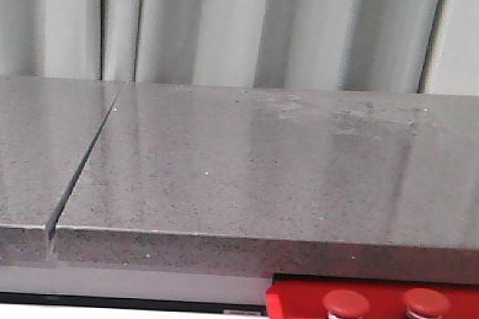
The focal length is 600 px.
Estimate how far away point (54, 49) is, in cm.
107.1
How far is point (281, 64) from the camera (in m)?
1.109
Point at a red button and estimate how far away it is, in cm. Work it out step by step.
Position in the image: (346, 304)
Edges: (324, 297), (366, 311)
Size in the image = √((366 − 324)² + (311 − 297)²) = 44 px
True size ≈ 3.4 cm
Depth = focal length × true size ÷ size in the image = 600 × 3.4 ÷ 44 = 46.4 cm
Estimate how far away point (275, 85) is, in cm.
112.2
